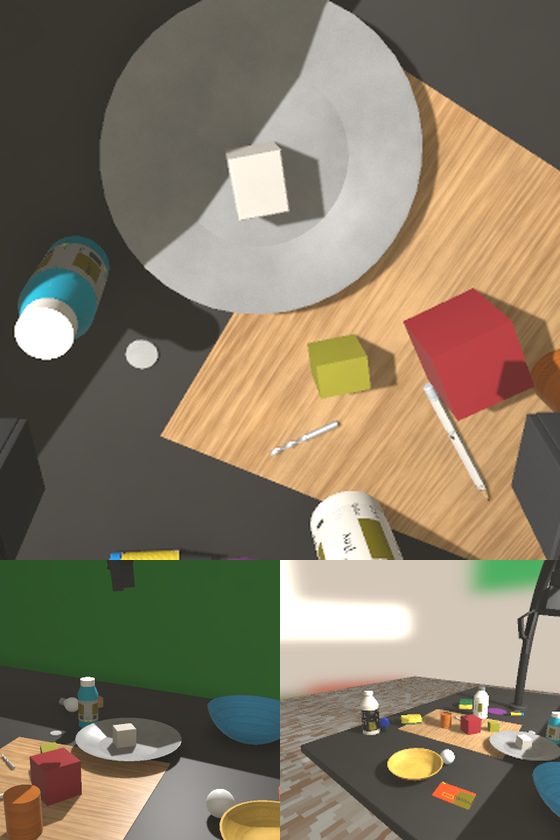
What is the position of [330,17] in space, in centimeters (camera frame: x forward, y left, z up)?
(35.3, -2.9, 15.2)

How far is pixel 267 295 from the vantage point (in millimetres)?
414

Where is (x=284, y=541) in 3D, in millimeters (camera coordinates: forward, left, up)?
(521, -3, -226)

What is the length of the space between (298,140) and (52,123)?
15.6 centimetres

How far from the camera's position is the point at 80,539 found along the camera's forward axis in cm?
49.1

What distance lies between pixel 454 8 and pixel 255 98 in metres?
0.14

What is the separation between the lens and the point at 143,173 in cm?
37.7

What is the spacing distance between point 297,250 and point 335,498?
0.22 metres

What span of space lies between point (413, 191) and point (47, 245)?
0.24 metres

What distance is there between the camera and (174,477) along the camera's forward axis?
481mm

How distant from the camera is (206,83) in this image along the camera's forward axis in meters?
0.37

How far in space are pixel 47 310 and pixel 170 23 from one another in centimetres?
17.5

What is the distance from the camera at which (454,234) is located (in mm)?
436

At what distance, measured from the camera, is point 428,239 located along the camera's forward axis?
1.425 ft

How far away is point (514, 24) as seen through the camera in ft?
1.28

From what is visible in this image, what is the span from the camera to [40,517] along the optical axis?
477mm

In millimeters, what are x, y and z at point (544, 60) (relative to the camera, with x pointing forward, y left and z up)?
(402, -171, 142)

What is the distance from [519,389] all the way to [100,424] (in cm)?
30.5
